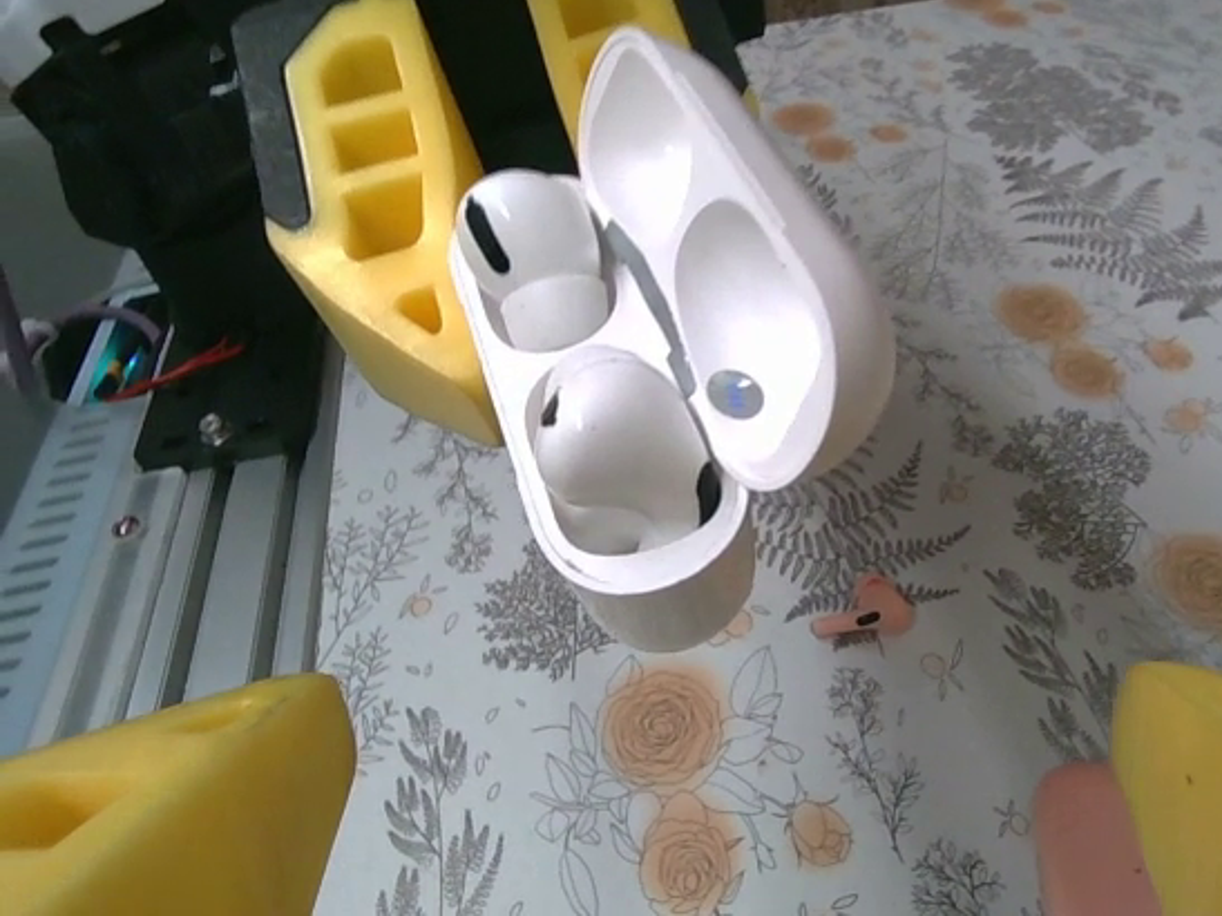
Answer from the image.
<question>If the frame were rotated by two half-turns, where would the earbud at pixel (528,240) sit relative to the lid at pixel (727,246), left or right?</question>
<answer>Left.</answer>
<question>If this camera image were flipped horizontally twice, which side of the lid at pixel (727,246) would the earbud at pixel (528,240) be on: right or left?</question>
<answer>Left.</answer>
